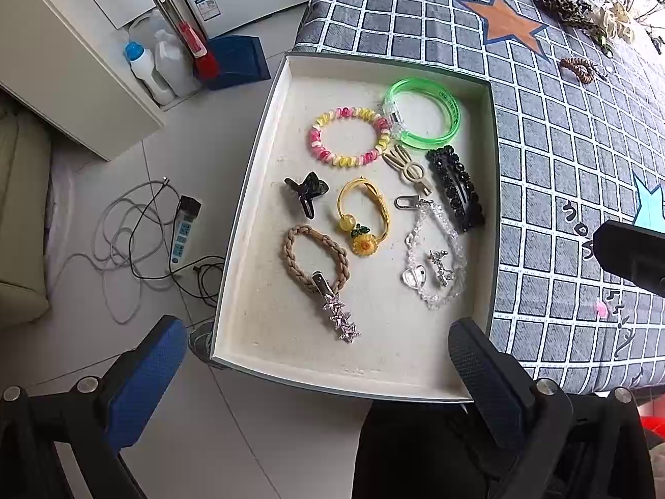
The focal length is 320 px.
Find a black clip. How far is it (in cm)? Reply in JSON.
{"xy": [313, 187], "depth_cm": 25.9}
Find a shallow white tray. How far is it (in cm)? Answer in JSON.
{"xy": [274, 331], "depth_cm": 25.2}
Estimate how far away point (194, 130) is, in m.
0.957
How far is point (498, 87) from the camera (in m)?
0.289
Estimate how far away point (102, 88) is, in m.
0.685
